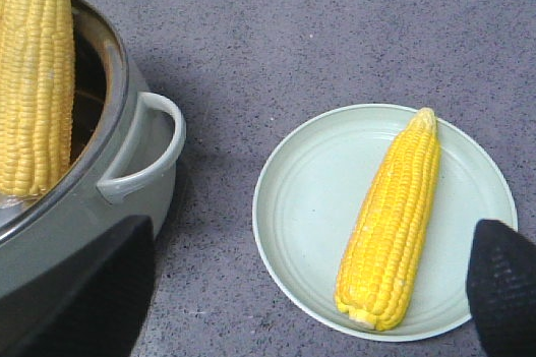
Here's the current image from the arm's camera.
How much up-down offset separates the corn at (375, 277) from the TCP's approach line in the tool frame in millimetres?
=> Down 137 mm.
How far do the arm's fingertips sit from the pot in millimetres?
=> 223 mm.
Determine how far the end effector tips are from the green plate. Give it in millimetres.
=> 297 mm.
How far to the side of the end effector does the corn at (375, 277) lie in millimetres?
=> Right 37 mm.
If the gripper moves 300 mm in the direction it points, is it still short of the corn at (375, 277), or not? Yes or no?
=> No.
